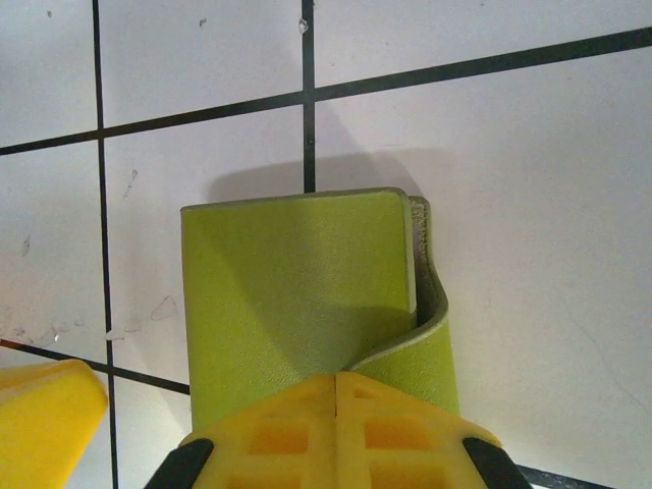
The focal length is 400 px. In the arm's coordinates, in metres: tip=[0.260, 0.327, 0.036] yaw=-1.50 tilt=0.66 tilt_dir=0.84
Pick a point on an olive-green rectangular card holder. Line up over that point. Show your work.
Olive-green rectangular card holder: pixel (295, 280)
Spot straight below the gripper: (375, 367)
Error right in the image ~ -0.015 m
Error up in the image ~ 0.025 m
Image right, in the arm's axes = (cos(yaw), sin(yaw)) = (cos(-1.50), sin(-1.50)) = (0.071, -0.997)
Image up, in the arm's axes = (-sin(yaw), cos(yaw)) = (0.997, 0.071)
Move = error right * image right + error up * image up = -0.015 * (0.071, -0.997) + 0.025 * (0.997, 0.071) = (0.024, 0.017) m
Target = tip + move = (0.260, 0.327) + (0.024, 0.017) = (0.284, 0.344) m
Length of the move = sqrt(0.024**2 + 0.017**2) = 0.029 m
Lined up before moving (within 0.02 m)? 0.029 >= 0.02, so no
